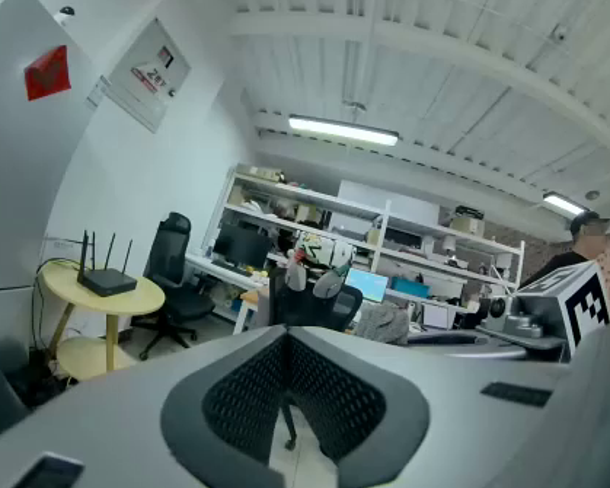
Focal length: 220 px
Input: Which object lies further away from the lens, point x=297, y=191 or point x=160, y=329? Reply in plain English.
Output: It's point x=297, y=191.
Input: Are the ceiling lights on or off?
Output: The ceiling lights are on.
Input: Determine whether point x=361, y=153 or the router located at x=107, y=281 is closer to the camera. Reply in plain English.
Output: The router located at x=107, y=281 sits closer.
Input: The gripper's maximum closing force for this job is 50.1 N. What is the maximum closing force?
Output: The maximum closing force is 50.1 N.
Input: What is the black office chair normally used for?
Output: Sitting at a desk
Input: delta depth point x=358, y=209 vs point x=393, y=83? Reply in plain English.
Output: Roughly 2.9 ft.
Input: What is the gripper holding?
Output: The gripper isn't holding anything.
